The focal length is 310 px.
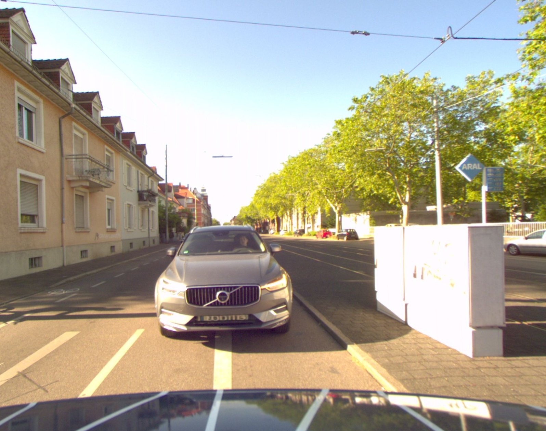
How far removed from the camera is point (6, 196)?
29.9ft

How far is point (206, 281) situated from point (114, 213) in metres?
18.2

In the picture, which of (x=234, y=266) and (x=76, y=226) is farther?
(x=76, y=226)

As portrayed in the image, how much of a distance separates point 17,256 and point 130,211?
14288 mm

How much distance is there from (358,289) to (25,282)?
10429 mm

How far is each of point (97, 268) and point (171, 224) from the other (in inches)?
981

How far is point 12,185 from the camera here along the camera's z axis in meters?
9.40

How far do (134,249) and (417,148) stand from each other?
98.6ft

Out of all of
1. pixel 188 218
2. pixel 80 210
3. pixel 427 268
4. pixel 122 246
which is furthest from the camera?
pixel 188 218

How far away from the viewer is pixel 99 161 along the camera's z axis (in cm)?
1708

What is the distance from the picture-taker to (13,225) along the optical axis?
9.38 meters

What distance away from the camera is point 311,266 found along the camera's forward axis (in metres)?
12.9

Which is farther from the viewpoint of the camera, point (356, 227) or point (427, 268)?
point (356, 227)

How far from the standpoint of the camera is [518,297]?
730 centimetres

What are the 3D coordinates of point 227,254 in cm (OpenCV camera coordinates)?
(-113, 93, 721)

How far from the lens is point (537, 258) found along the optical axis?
58.6 feet

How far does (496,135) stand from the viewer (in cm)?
2750

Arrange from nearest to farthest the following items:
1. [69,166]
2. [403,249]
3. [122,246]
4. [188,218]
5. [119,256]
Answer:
[403,249] < [69,166] < [119,256] < [122,246] < [188,218]

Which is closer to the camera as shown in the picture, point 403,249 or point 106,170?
point 403,249

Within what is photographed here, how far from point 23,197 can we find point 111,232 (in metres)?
8.49

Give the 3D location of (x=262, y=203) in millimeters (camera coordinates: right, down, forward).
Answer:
(-3268, -2799, 75870)

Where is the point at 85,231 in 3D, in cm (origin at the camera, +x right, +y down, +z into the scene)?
(-978, 82, 1462)

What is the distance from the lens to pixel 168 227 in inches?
1458
